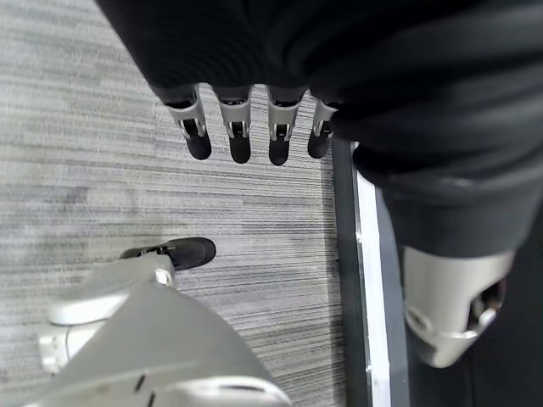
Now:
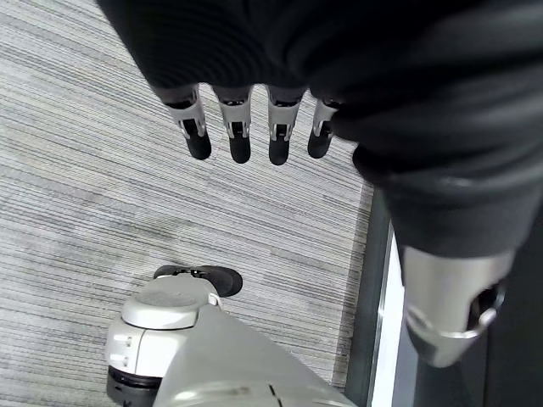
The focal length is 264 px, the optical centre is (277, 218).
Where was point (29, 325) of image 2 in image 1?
[14, 335]
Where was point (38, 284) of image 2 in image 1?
[9, 294]
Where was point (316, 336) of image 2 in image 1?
[306, 269]
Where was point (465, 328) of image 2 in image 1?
on the gripper
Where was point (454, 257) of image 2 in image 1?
on the gripper
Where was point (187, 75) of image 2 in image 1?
on the gripper
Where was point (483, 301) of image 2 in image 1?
on the gripper
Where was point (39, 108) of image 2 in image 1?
out of view
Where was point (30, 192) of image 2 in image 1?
out of view
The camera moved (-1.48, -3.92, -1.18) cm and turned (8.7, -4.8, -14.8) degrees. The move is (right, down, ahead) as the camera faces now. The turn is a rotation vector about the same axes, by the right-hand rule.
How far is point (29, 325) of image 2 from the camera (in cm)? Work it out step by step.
In image 1: (14, 335)
Lens distortion: small
Without the rotation = (14, 335) rotated by (-8.7, 4.8, 14.8) degrees = (16, 305)
Parallax in y = 305 − 325 = -20 px
Pixels from centre = 305 − 218 = 87 px
Depth = (focal length × move down − pixels from centre × move ahead) / parallax = (264 × (-3.92) − 87 × (-1.18)) / (-20) = (-1034.88 − (-102.66)) / (-20) = -932.22 / (-20) = 46.6 cm
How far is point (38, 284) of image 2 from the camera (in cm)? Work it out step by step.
In image 1: (9, 294)
Lens distortion: small
Without the rotation = (9, 294) rotated by (-8.7, 4.8, 14.8) degrees = (28, 264)
Parallax in y = 264 − 284 = -20 px
Pixels from centre = 264 − 218 = 46 px
Depth = (focal length × move down − pixels from centre × move ahead) / parallax = (264 × (-3.92) − 46 × (-1.18)) / (-20) = (-1034.88 − (-54.28)) / (-20) = -980.6 / (-20) = 49.0 cm
